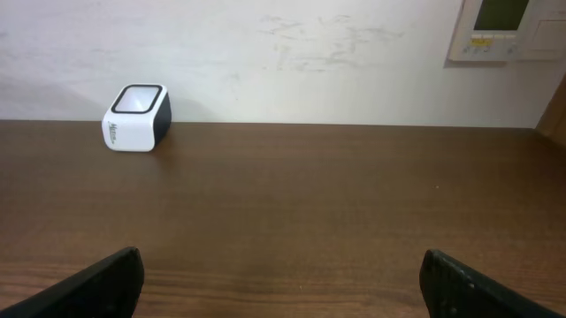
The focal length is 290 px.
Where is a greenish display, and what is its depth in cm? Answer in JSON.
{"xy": [504, 26], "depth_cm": 53.8}
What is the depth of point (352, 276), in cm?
28.9
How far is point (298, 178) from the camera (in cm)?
44.5
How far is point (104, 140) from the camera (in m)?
0.55
